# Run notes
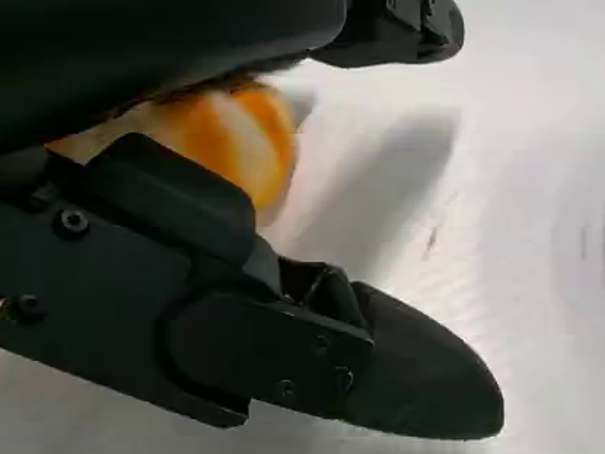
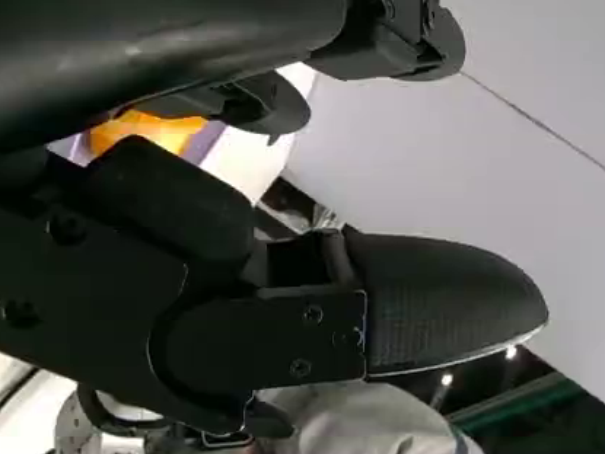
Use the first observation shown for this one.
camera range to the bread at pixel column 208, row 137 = 15.4 cm
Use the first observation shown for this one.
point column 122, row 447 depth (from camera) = 14.1 cm
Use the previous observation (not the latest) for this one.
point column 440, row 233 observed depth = 17.9 cm
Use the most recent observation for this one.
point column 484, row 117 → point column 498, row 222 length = 12.8 cm
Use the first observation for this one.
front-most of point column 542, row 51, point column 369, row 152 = point column 369, row 152
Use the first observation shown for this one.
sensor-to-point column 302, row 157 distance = 20.9 cm
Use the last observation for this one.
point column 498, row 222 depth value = 59.6 cm
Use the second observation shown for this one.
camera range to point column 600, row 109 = 46.0 cm
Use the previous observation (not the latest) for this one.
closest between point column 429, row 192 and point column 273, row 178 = point column 273, row 178
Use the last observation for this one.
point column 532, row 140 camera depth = 51.3 cm
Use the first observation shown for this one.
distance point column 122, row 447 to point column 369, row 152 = 12.3 cm
